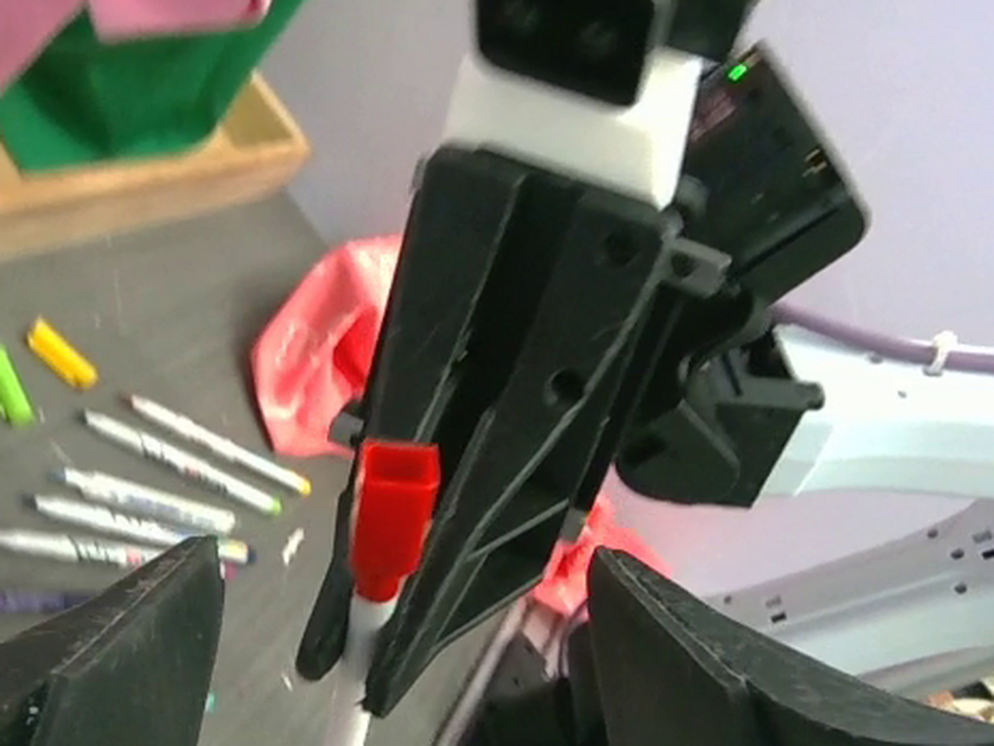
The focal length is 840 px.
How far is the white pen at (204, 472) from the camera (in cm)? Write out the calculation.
Actual size ≈ 13.1 cm
Endpoints: (84, 415), (281, 509)
Apparent size = √((281 - 84)² + (509 - 415)²) = 218 px
Distance = focal length × actual size / apparent size = 840 × 13.1 / 218 = 50.5 cm
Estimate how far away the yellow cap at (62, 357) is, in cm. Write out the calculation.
Actual size ≈ 4.3 cm
Endpoints: (31, 329), (92, 385)
Apparent size = √((92 - 31)² + (385 - 329)²) = 83 px
Distance = focal length × actual size / apparent size = 840 × 4.3 / 83 = 43.5 cm
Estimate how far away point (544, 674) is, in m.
0.642
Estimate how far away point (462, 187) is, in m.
0.189
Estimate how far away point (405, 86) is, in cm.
71.7
